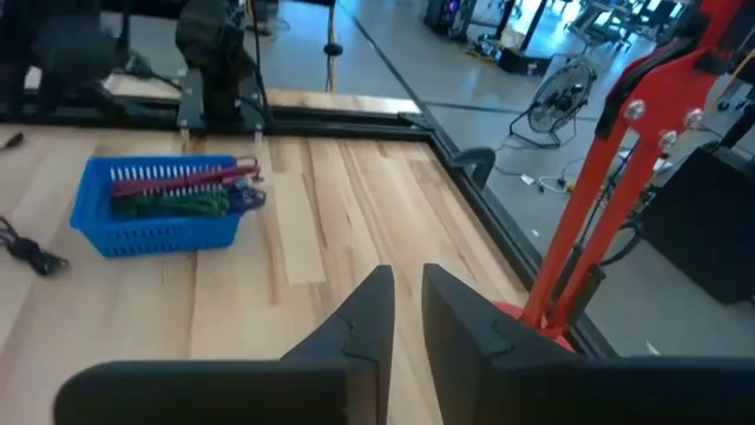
the blue basket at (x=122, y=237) along-axis distance ahead of gripper ... 9.4 inches
TCP lateral offset to the blue basket ... left: 10.1 inches
